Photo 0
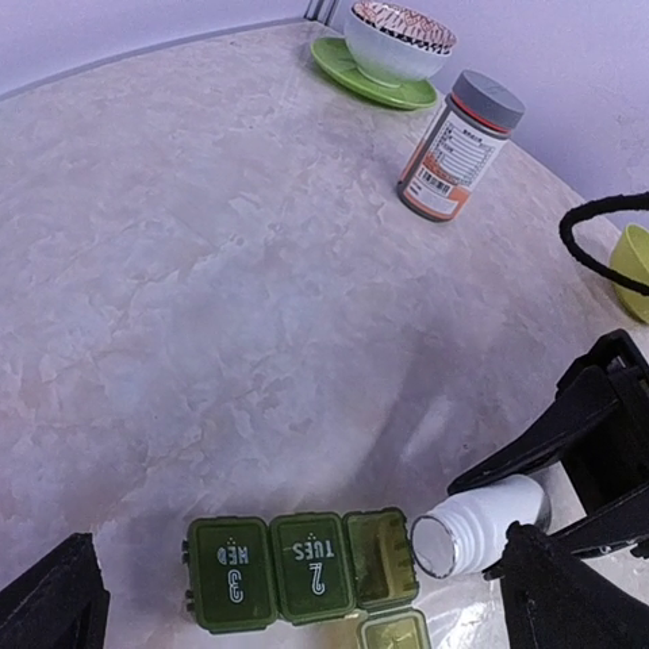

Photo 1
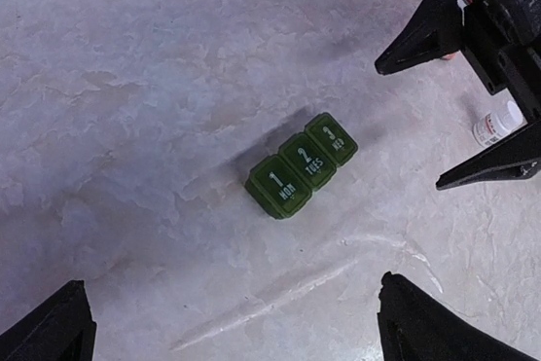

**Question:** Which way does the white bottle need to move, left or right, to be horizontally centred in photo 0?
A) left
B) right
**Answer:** A

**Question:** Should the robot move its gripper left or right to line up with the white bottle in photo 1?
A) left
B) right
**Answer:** B

